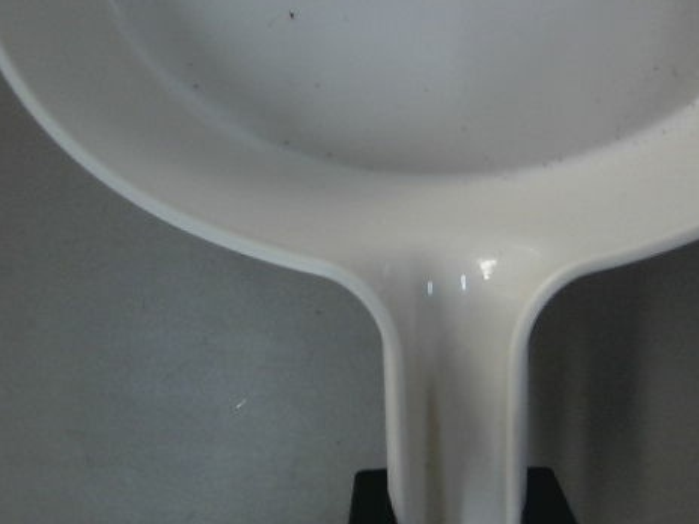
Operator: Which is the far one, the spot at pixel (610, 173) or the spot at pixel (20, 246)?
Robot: The farther one is the spot at pixel (20, 246).
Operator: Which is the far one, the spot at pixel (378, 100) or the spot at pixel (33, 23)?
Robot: The farther one is the spot at pixel (378, 100).
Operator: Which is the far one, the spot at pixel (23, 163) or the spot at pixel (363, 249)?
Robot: The farther one is the spot at pixel (23, 163).
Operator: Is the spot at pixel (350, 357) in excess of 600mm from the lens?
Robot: no
